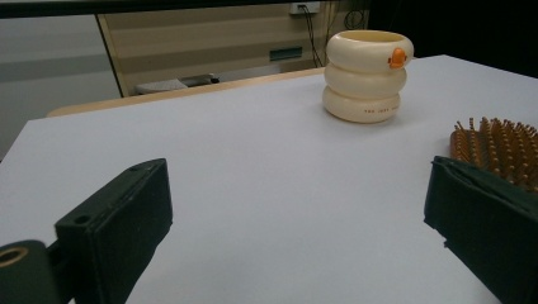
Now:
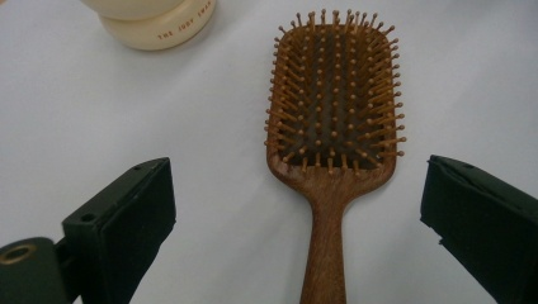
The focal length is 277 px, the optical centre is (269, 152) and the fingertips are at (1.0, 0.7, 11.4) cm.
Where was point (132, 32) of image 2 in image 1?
[341, 102]
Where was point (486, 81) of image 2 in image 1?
out of view
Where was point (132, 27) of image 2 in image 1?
[342, 99]
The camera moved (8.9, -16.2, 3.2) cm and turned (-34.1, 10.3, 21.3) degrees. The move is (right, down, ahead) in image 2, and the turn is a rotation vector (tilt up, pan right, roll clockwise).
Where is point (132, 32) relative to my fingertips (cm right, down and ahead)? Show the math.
Same point in image 1: (341, 102)
Lens distortion: small
With the camera's turn undone = (341, 102) rotated by (34.1, -10.3, -21.3) degrees = (237, -135)
Parallax in y = -135 − 32 = -167 px
Pixels from centre = -135 − 152 = -287 px
Depth = (focal length × move down − pixels from centre × move ahead) / parallax = (277 × (-16.2) − (-287) × 3.2) / (-167) = (-4487.4 − (-918.4)) / (-167) = -3569 / (-167) = 21.4 cm
Right of the camera ≈ -10.7 cm
Down from the camera ≈ -9.4 cm
Offset = (right, down, depth) − fingertips = (-10.7, -9.4, 21.4) − (1.0, 0.7, 11.4) = (-11.7, -10.1, 10.0) cm
Between the fingers? no
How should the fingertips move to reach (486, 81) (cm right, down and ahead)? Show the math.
Same point in image 1: out of view, so can't triangulate
Depth ≈ 19.8 cm
Right of the camera ≈ 15.7 cm
Down from the camera ≈ -5.1 cm
Offset = (right, down, depth) − fingertips = (15.7, -5.1, 19.8) − (1.0, 0.7, 11.4) = (14.7, -5.8, 8.4) cm
Between the fingers? no
